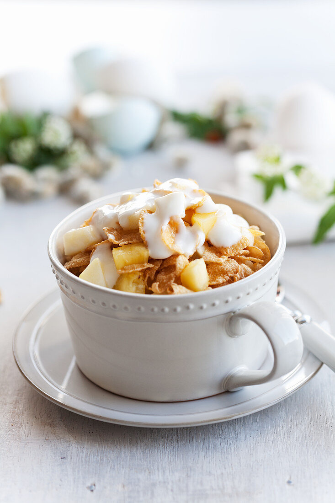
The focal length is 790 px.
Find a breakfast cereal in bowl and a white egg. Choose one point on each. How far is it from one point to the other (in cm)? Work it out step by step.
Breakfast cereal in bowl: pixel (165, 243), depth ≈ 35.7 cm
White egg: pixel (136, 79), depth ≈ 65.1 cm
Gap in the image plane ≈ 14.0 cm
Depth gap = 65.1 − 35.7 = 29.4 cm
Total distance = √(gap in the image plane² + depth gap²) = √(14.0² + 29.4²) = 32.6 cm
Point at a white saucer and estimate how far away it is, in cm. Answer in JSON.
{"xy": [103, 405], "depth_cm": 36.2}
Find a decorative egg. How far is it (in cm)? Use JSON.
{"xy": [123, 121], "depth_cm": 62.1}
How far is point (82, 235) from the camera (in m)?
0.380
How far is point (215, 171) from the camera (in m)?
0.612
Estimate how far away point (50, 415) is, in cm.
37.4
